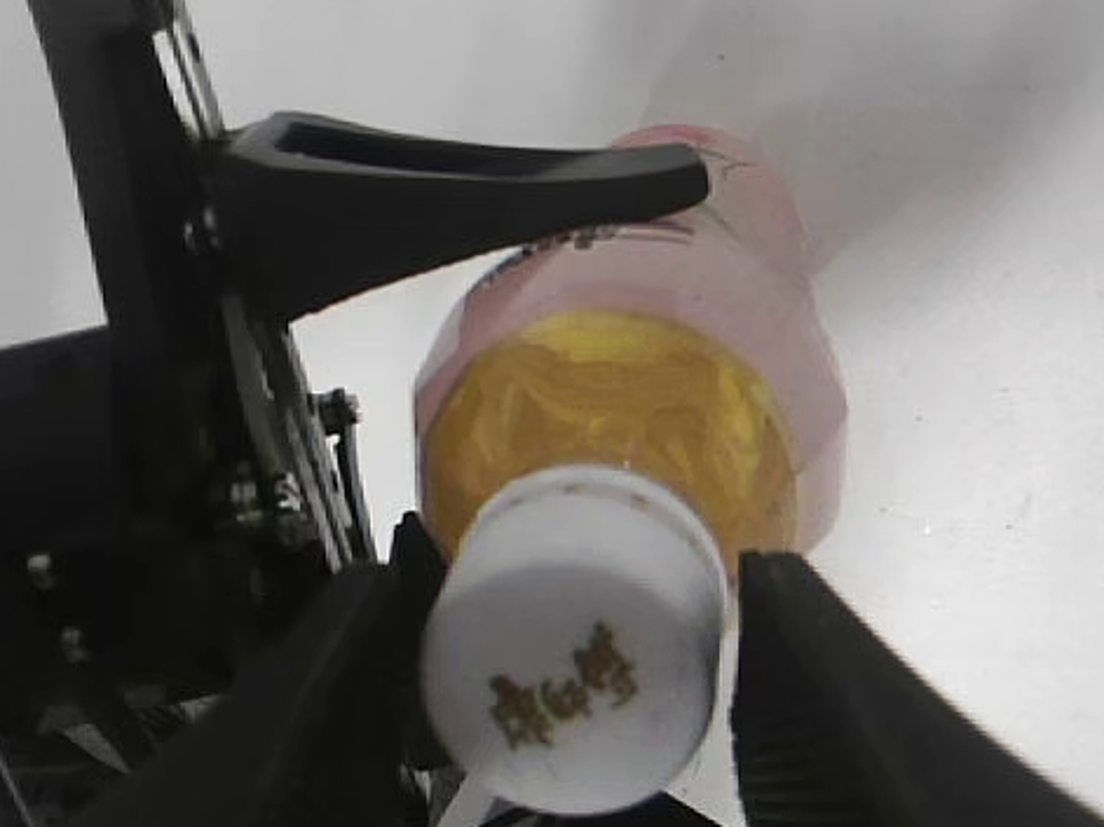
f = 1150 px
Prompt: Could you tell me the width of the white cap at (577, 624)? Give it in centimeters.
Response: 2.9cm or so.

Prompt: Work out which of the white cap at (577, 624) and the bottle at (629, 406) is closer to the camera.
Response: It's the white cap.

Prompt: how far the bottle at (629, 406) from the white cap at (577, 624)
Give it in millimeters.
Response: Estimated: 46mm.

